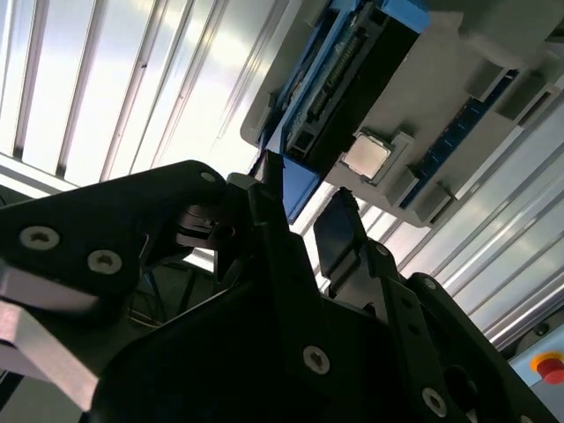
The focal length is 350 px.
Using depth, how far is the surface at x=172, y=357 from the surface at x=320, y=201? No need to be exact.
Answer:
29 cm
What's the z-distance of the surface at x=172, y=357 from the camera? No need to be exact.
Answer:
6 cm
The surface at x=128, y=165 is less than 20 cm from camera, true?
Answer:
No
